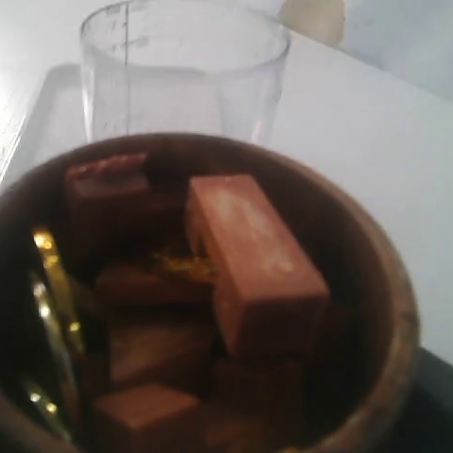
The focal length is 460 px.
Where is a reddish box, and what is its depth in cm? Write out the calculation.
Pixel: (152, 417)
Endpoints: (95, 418), (200, 418)
Apparent span = 200 - 95 = 105 px
True span ~ 1.4 cm
Distance = focal length * true span / apparent span = 460 * 1.4 / 105 = 6.1 cm
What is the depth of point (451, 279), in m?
0.305
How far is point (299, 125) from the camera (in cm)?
46.0
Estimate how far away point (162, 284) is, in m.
0.088
